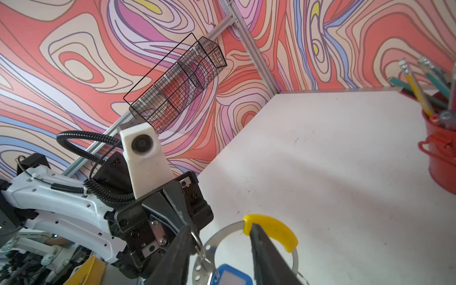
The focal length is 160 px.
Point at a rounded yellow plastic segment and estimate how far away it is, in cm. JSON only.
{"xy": [277, 230], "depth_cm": 11.4}
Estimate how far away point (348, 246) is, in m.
0.252
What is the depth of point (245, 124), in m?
0.816
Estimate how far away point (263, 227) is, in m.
0.113
